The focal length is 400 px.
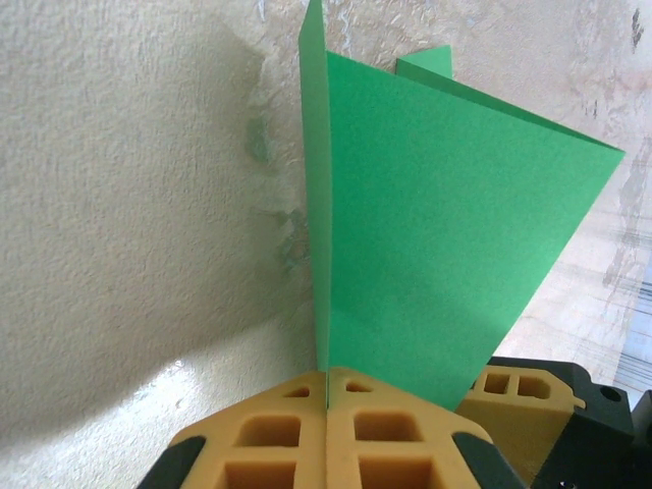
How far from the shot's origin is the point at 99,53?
0.236ft

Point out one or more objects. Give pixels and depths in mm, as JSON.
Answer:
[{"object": "paper plane", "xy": [438, 255], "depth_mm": 100}]

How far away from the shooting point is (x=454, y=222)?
0.315 ft

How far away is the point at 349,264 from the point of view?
0.103 m

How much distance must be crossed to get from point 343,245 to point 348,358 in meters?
0.037

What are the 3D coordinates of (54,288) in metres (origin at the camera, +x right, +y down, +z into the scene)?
(-0.052, 0.009, 0.076)

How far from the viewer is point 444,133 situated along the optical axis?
0.088 metres

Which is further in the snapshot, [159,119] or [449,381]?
[449,381]

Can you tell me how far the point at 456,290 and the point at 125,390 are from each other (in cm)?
8.5

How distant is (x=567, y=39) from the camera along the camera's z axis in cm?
20.1

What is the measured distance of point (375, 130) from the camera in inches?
3.51

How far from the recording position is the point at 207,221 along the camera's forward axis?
94 millimetres

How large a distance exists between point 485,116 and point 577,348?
1.240 ft

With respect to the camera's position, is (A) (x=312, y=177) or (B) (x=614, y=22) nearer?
(A) (x=312, y=177)

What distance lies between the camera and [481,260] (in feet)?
0.329

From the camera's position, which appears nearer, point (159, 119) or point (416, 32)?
point (159, 119)

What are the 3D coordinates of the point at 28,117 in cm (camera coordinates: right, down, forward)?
(-5.0, -2.1, 6.7)

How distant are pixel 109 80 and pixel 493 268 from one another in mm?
96
